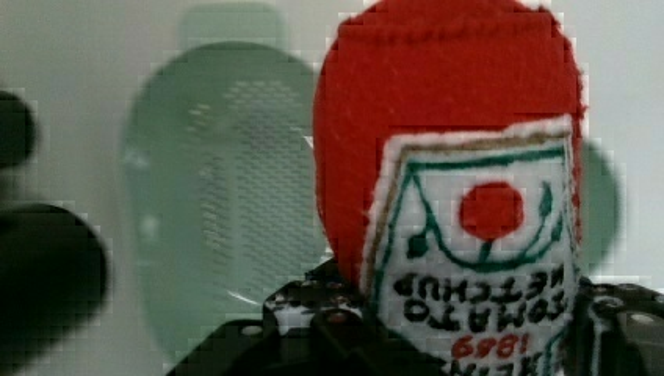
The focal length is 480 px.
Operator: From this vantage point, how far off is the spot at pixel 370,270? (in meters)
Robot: The camera is 0.112 meters from the spot at pixel 370,270.
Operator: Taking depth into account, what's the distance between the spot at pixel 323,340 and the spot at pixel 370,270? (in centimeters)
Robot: Roughly 1.9 centimeters.
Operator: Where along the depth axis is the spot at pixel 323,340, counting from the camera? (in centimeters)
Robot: Approximately 10.3 centimeters.
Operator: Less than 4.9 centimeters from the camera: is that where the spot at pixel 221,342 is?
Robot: No
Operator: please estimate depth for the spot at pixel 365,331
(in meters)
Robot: Close to 0.104 meters.
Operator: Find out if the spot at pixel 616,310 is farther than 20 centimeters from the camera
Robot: No
